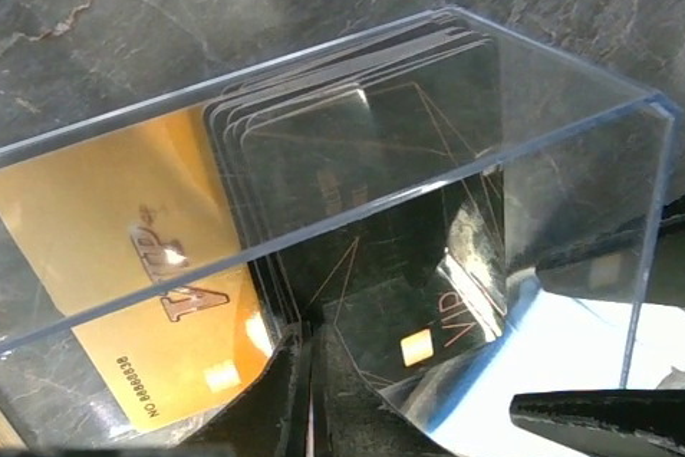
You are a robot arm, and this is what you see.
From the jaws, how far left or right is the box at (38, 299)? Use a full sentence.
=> I need to move sideways to line up with the box, and the move is 5.9 cm left.
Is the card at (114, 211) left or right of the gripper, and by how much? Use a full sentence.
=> The lateral offset of the card at (114, 211) from the gripper fingertips is 4.2 cm left.
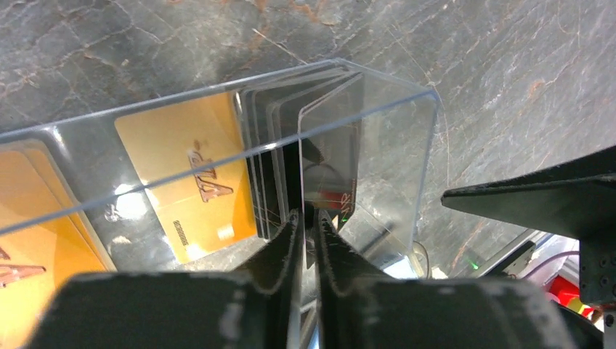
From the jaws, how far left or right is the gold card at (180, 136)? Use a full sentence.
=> I need to move sideways to line up with the gold card at (180, 136), and the move is 5.7 cm left.
